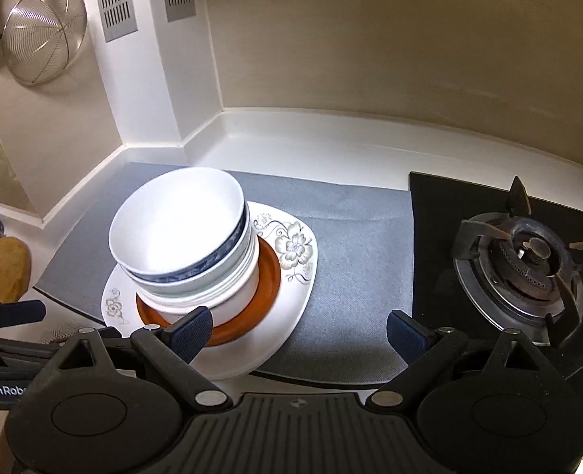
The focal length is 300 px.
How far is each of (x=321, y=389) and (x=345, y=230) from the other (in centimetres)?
18.9

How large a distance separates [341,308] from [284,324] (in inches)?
2.59

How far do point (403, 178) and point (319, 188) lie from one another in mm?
138

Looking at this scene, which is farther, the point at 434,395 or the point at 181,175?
the point at 181,175

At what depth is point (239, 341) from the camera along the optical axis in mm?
236

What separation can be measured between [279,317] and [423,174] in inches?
12.96

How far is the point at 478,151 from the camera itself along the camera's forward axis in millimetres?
438

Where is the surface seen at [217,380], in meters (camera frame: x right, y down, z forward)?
(-0.059, 0.113, 0.213)

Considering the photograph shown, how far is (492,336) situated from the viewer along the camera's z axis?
233 mm

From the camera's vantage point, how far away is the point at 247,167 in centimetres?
48.1

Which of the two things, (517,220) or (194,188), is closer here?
(194,188)

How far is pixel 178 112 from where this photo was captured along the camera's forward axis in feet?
1.426

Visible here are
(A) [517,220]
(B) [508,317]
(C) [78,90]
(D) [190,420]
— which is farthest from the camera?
(C) [78,90]

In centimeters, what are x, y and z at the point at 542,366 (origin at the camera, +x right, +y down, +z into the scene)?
(7.2, 3.7, 5.7)

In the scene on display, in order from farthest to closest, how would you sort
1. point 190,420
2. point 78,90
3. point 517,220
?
point 78,90 > point 517,220 > point 190,420

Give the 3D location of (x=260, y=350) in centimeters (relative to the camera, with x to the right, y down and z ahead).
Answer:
(-2.5, 9.0, 22.4)

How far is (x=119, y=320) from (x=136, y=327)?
0.019 m

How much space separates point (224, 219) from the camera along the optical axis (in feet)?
0.788

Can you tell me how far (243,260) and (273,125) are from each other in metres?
0.383

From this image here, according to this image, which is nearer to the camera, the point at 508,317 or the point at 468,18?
the point at 508,317

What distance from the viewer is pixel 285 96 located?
505 mm

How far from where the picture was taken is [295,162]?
48.1 centimetres

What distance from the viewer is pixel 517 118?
1.252ft
